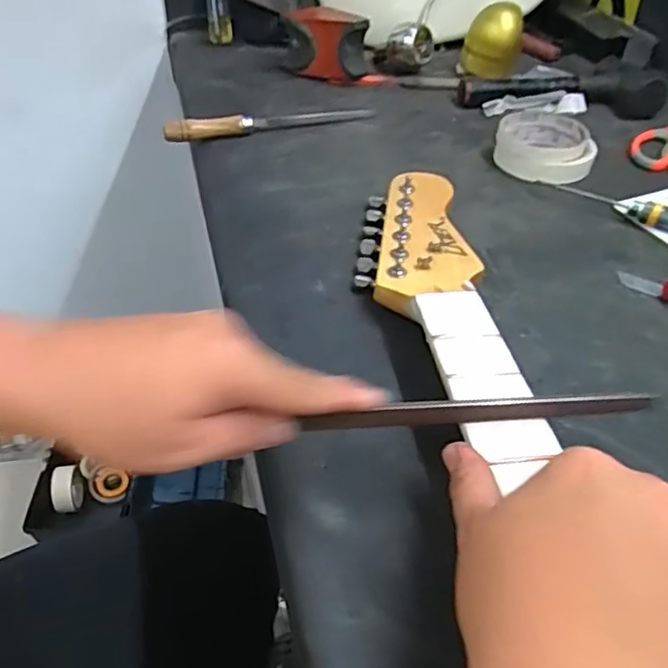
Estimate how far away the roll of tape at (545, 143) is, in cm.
58.2
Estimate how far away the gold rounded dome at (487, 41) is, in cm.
71.1
